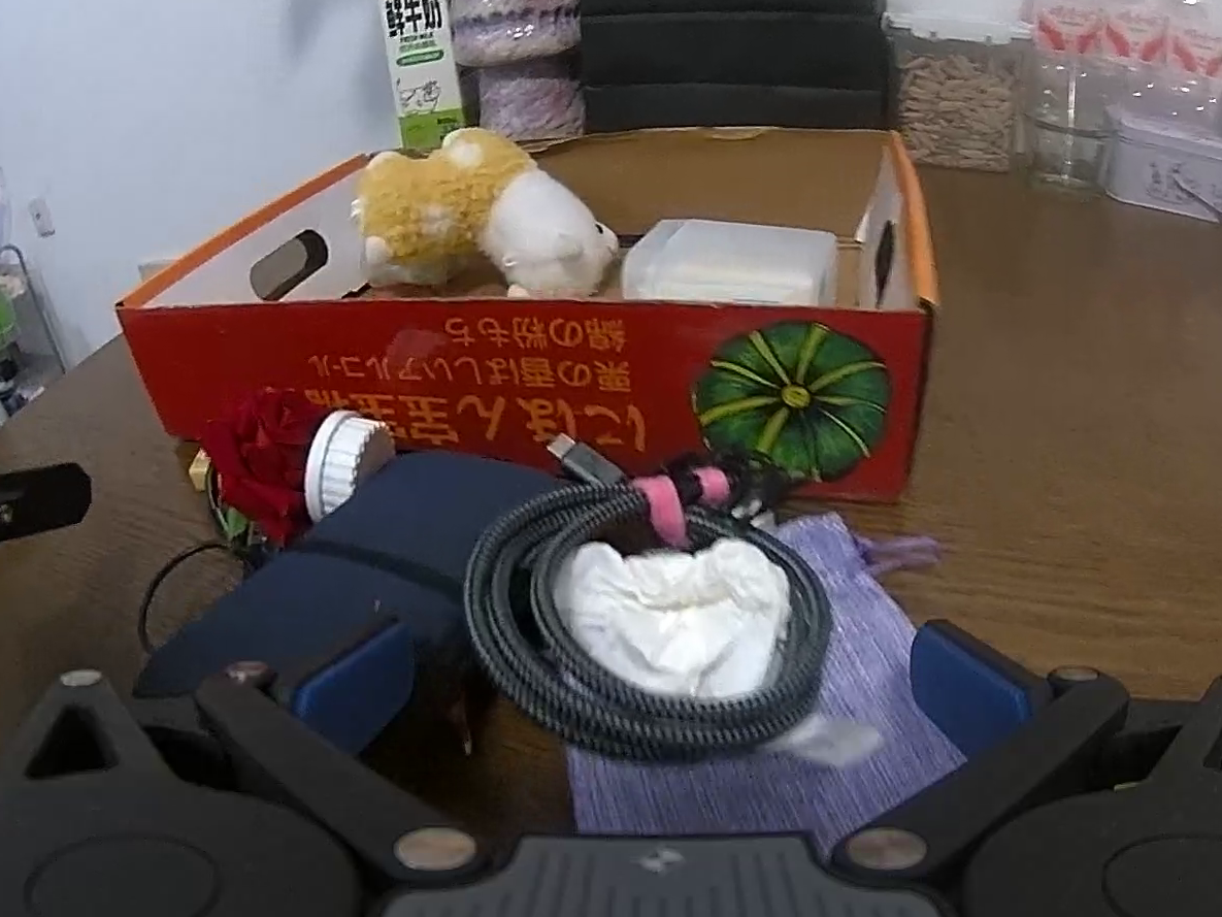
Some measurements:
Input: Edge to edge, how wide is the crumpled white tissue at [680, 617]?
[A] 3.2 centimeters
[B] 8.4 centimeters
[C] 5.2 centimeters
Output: [C]
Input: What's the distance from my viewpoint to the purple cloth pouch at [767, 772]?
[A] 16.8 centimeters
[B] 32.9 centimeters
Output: [A]
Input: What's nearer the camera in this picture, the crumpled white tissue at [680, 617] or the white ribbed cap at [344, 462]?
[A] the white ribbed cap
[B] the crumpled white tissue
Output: [B]
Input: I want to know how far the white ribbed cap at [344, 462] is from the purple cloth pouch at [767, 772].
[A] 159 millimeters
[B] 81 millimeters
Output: [A]
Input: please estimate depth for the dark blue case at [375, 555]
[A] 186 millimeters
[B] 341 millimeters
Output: [A]
